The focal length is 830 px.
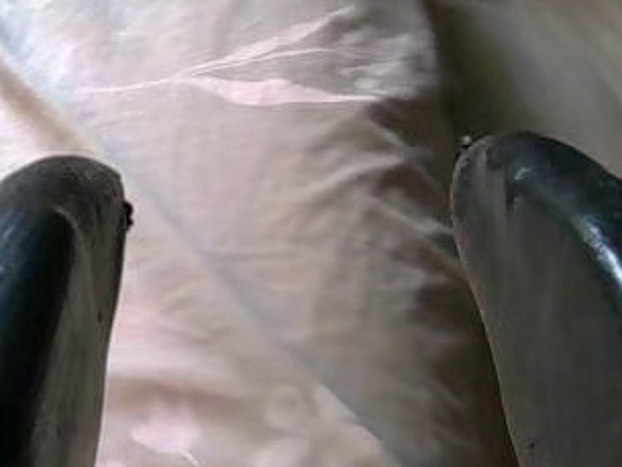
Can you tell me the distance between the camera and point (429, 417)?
281mm

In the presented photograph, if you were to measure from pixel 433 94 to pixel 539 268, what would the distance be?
346 millimetres

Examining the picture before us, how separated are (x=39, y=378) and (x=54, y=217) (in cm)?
1.7

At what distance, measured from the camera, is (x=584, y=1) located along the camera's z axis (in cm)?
61.9

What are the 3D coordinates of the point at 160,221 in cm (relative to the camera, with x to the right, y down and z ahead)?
(-6.2, -0.4, 34.2)

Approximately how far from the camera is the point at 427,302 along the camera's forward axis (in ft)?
1.045

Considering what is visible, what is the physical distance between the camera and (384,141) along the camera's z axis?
0.368m

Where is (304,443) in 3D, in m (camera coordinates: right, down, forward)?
(-0.002, 0.065, 0.255)

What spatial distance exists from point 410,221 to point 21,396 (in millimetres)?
291

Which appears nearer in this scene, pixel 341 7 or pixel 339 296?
pixel 339 296

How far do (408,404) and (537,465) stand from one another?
0.651 ft

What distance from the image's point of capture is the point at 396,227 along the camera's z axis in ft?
1.102

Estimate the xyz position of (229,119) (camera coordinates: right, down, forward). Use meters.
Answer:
(-0.037, -0.052, 0.385)

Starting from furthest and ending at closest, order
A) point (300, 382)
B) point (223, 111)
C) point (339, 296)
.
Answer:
point (223, 111) → point (339, 296) → point (300, 382)

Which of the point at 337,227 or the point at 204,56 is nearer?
the point at 337,227

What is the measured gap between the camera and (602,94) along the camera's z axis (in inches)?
22.05

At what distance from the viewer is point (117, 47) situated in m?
0.450

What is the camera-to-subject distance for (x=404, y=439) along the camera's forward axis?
266 mm

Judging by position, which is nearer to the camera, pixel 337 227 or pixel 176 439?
pixel 176 439

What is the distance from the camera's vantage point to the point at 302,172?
1.154ft

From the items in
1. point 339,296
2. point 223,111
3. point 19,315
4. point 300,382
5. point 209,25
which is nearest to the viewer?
point 19,315

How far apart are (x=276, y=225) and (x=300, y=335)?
2.27 inches

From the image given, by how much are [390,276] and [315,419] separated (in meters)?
0.077
